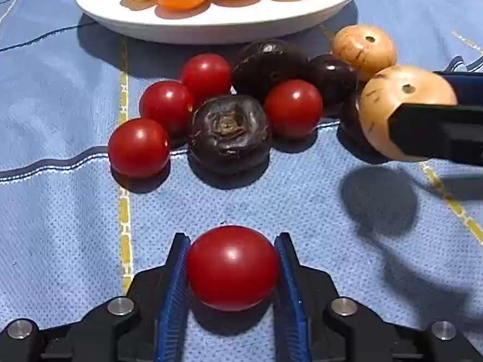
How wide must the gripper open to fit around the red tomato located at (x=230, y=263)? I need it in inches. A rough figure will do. My estimate is 1 inch.
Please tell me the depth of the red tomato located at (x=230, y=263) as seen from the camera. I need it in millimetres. Depth: 101 millimetres.
